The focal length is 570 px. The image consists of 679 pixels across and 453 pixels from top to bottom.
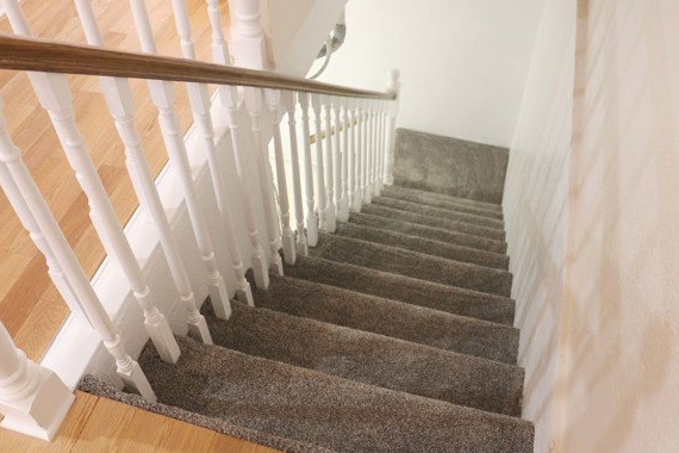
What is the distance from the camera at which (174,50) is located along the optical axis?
2163 millimetres

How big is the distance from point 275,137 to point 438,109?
12.1 ft

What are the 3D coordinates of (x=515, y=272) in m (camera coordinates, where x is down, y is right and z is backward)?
(0.23, 0.89, -2.89)

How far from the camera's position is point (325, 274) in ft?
8.17

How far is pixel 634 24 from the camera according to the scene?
155cm

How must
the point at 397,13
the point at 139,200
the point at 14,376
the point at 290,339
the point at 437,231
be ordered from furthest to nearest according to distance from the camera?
the point at 397,13
the point at 437,231
the point at 290,339
the point at 139,200
the point at 14,376

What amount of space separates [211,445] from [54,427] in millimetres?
325

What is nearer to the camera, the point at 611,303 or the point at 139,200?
the point at 611,303

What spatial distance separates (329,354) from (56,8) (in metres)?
1.65

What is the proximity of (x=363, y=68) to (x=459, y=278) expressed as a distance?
3221mm

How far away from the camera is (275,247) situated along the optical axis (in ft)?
7.34

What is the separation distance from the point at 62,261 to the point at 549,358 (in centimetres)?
128

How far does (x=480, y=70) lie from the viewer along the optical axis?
16.8 ft

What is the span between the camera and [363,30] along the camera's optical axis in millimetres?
5147

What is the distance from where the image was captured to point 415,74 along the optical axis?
5311 mm

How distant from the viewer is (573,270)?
1633 millimetres

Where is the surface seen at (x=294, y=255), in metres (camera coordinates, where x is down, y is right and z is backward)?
(0.13, -0.19, -2.46)

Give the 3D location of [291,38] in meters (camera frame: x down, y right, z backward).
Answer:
(-0.74, -0.19, -2.25)

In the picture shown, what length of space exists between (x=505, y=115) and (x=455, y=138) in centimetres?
52

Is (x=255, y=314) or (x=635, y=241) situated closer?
(x=635, y=241)

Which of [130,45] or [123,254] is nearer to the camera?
[123,254]

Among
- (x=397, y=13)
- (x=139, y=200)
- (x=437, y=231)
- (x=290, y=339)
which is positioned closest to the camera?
(x=139, y=200)

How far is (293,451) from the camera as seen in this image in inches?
50.1
